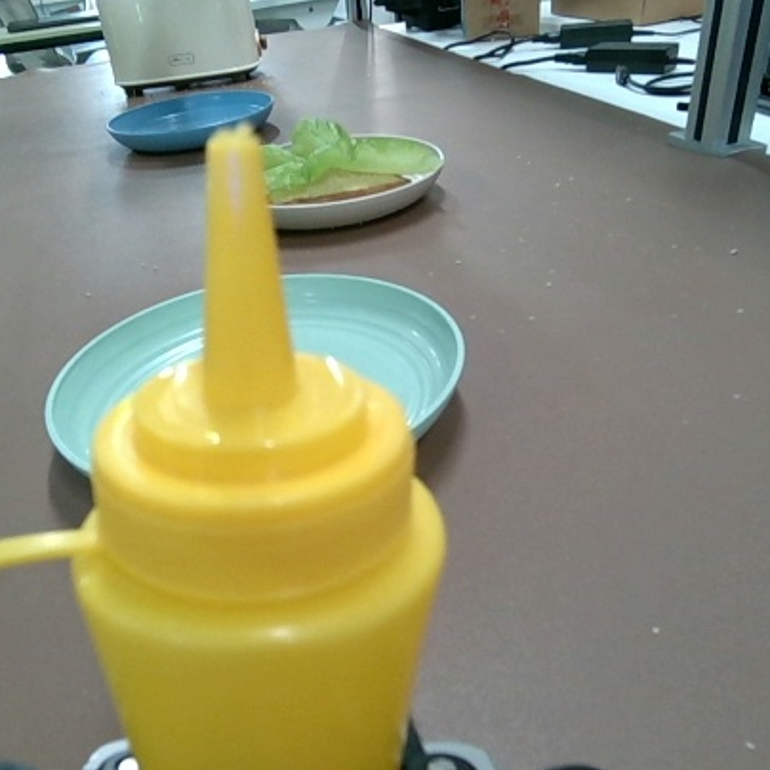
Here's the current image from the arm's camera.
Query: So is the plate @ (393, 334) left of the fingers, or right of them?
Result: right
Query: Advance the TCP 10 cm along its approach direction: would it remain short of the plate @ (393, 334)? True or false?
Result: true
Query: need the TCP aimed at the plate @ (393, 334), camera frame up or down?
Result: up
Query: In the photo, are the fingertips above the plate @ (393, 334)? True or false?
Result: false
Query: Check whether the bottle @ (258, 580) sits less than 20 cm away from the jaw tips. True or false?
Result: true
